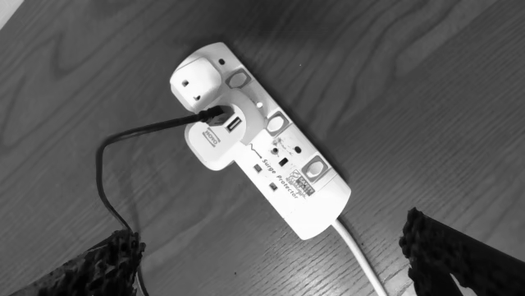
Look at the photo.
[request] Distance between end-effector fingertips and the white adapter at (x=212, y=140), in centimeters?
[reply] ~14.0cm
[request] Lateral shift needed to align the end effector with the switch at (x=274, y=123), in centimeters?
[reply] right by 1.3cm
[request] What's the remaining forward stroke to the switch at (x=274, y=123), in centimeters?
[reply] ~16.3cm
